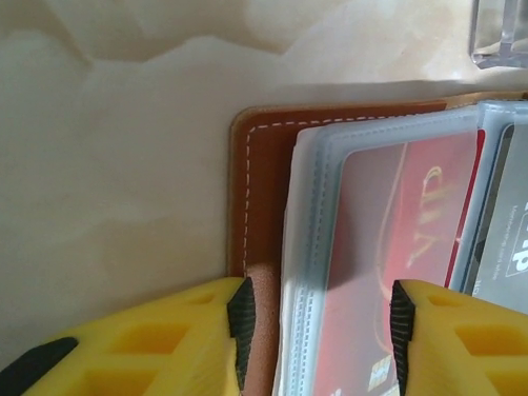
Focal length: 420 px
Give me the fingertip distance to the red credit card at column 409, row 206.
About 3.1 cm.
